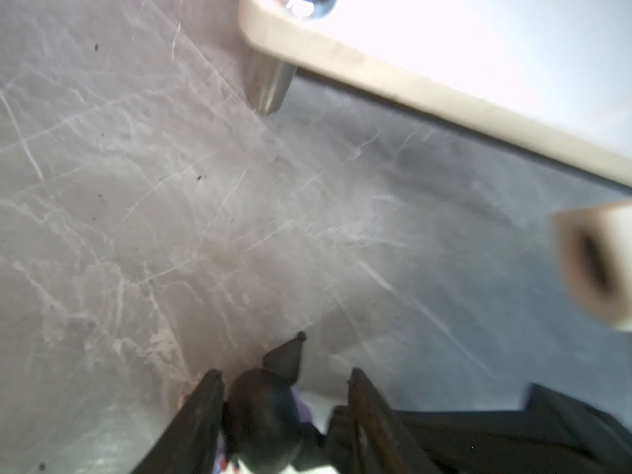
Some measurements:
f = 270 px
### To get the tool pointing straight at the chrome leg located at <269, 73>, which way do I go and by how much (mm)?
To face the chrome leg located at <269, 73> head-on, the hand should translate 8 millimeters to the left and 94 millimeters up.

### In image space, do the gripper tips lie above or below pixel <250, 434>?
The gripper tips appear above pixel <250, 434> in the shot.

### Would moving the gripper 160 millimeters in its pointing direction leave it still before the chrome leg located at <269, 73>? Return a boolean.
false

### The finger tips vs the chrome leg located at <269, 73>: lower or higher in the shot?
The finger tips are lower in the shot.

